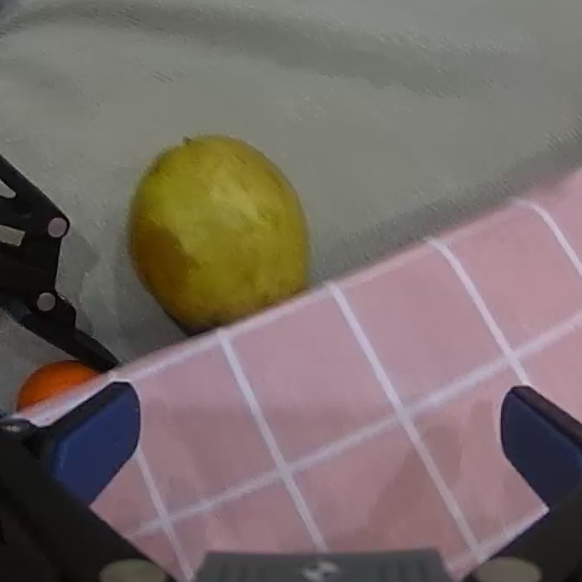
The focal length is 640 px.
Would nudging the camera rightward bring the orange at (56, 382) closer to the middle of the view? no
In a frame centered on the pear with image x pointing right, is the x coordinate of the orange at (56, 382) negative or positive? negative
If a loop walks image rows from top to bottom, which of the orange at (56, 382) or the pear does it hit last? the orange
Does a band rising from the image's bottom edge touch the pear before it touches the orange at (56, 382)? no
